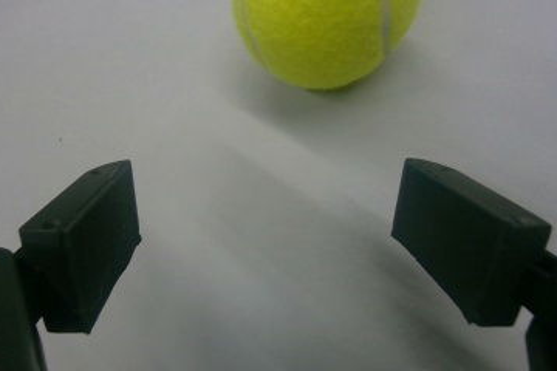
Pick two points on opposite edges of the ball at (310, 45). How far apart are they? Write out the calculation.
Physical span ≈ 5.2 cm
Edge pixels: (245, 45), (396, 45)
Span in pixels = 396 − 245 = 151 px
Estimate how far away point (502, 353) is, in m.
0.094
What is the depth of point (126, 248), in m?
0.090
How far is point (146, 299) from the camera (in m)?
0.129
